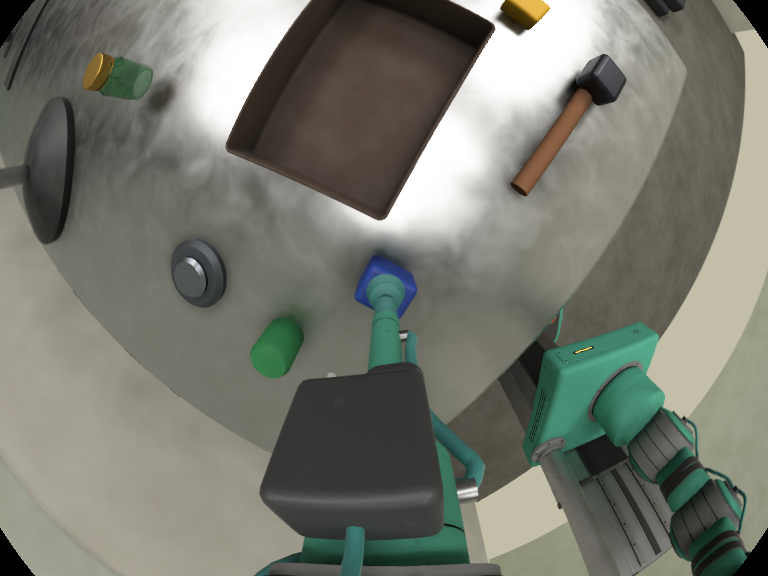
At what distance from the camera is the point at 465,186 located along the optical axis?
10.18 inches

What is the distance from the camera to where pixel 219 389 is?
0.36m

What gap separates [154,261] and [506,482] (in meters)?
2.89

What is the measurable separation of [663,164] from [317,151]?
210.1 centimetres

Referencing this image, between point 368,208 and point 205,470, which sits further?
point 205,470

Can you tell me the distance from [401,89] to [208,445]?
153.7 centimetres

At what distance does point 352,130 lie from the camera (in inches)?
9.22

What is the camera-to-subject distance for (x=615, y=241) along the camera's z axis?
3.772 ft

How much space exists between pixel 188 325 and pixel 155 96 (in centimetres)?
32.8

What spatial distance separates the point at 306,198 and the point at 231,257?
0.12m

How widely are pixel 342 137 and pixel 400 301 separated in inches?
6.60

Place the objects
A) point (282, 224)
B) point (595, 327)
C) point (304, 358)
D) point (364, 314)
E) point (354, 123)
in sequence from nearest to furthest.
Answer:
point (354, 123), point (282, 224), point (364, 314), point (304, 358), point (595, 327)

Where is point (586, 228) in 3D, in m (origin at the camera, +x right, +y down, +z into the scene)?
(0.252, -0.074, 0.269)

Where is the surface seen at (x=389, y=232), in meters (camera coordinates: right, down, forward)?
(0.006, -0.057, 0.276)

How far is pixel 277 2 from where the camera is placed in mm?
174

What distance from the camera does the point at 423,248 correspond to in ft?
0.93

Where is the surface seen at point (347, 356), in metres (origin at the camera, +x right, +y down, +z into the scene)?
(-0.045, 0.085, 0.329)

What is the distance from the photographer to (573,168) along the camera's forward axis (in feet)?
0.80

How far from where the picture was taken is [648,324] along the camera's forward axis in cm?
134.9

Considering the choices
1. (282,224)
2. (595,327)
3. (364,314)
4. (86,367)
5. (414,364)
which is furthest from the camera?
(595,327)

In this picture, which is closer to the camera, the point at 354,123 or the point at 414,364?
the point at 414,364

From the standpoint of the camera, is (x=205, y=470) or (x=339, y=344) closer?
(x=339, y=344)

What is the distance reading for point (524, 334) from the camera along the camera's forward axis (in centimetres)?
31.9
